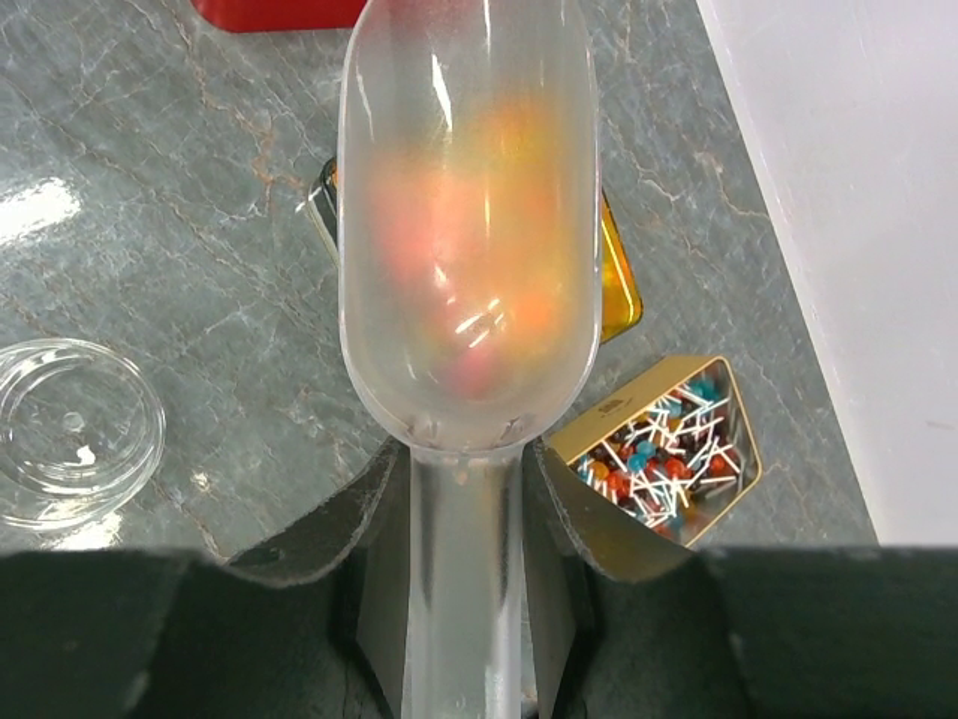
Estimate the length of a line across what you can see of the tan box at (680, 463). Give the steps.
Real span ≈ 12.9 cm
Endpoints: (626, 385), (718, 517)
Span in the image = √((718 − 626)² + (517 − 385)²) = 161 px
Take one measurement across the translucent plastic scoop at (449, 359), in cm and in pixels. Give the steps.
Real span ≈ 5.6 cm
Endpoints: (346, 359), (592, 359)
Span in the image = 592 − 346 = 246 px
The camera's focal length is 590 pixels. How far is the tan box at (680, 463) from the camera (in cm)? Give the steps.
Depth = focal length × real span / span in the image = 590 × 12.9 / 161 = 47.3 cm
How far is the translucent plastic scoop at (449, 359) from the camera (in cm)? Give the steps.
Depth = focal length × real span / span in the image = 590 × 5.6 / 246 = 13.4 cm
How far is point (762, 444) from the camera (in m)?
0.55
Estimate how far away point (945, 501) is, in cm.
57.3
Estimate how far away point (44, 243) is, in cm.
29.2
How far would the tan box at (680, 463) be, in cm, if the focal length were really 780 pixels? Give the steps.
Depth = focal length × real span / span in the image = 780 × 12.9 / 161 = 62.5 cm
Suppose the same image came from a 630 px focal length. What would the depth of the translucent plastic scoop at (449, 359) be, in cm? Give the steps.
Depth = focal length × real span / span in the image = 630 × 5.6 / 246 = 14.3 cm
